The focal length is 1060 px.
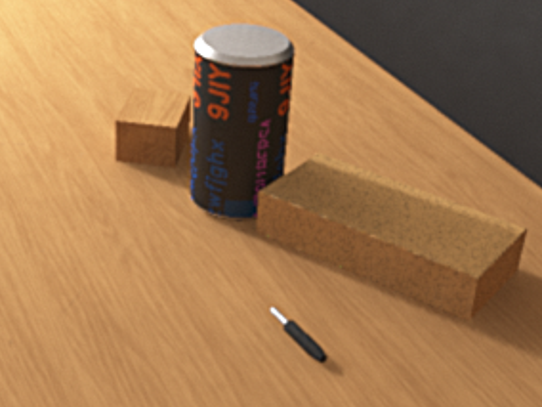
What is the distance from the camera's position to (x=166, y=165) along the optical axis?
0.796m

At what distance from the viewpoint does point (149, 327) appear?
0.624m

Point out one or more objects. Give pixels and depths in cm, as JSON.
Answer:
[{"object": "box", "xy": [392, 234], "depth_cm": 67.2}, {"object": "can", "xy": [239, 117], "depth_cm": 69.2}, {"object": "plug", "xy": [300, 337], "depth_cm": 61.4}]

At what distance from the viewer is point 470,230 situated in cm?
68.2

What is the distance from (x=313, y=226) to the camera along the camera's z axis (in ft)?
2.273

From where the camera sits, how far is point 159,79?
937 mm

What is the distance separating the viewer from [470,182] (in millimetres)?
809

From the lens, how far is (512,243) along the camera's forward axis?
26.48 inches

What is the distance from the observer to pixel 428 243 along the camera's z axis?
665 millimetres
